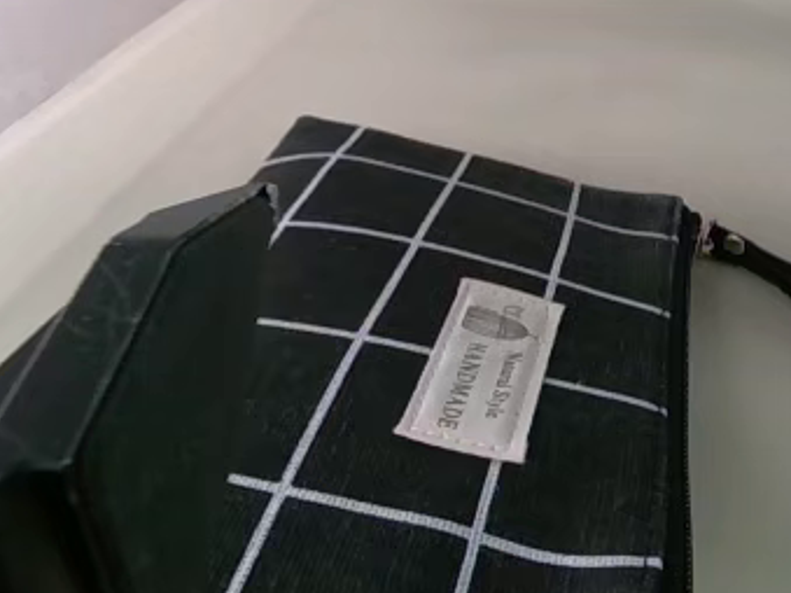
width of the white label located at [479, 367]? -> Around 2.5 cm.
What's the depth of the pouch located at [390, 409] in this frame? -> Around 19.5 cm.
